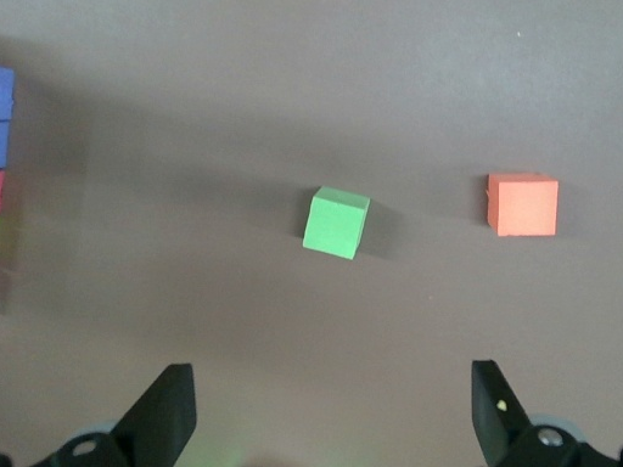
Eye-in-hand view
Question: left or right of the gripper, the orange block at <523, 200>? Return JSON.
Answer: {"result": "right"}

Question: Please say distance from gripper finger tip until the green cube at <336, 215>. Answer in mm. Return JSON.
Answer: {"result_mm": 358}

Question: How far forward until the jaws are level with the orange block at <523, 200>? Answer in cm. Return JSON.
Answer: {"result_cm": 33.3}

